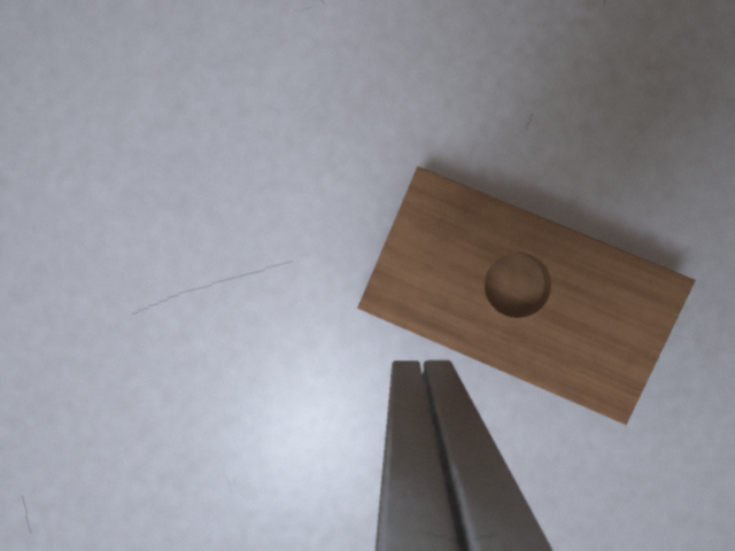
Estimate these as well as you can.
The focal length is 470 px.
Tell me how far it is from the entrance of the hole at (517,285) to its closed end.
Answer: 9 mm
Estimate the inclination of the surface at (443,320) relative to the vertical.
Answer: 90 deg
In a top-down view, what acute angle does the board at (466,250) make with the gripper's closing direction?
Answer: 24 deg
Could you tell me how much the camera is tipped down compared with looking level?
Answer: 85 deg
